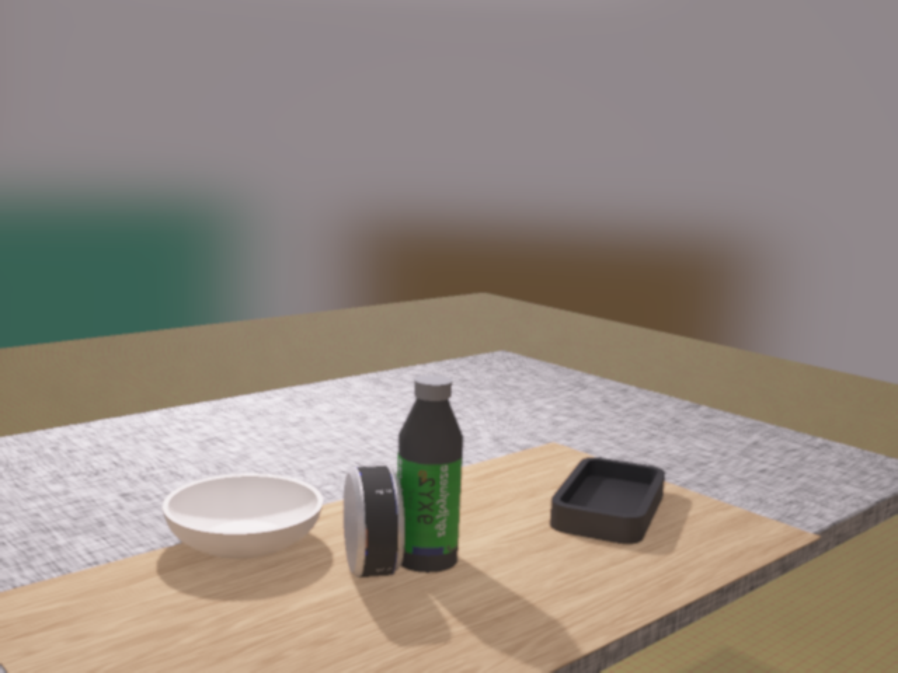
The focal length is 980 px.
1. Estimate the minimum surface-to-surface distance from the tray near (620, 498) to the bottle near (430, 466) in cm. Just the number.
10.5
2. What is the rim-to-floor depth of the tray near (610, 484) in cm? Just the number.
1.8
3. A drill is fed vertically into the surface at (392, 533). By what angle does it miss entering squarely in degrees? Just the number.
81
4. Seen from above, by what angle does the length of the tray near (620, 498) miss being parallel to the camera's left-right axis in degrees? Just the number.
69
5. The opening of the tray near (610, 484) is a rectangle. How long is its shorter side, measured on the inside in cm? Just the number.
6.9
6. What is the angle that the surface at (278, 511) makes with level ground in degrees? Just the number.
38
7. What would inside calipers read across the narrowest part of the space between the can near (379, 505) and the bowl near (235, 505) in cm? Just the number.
1.9
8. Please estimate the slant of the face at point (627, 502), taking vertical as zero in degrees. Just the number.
90
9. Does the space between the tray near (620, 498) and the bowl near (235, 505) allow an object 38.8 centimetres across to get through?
no
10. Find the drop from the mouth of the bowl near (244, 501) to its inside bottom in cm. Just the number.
3.2
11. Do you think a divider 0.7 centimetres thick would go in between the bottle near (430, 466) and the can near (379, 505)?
no
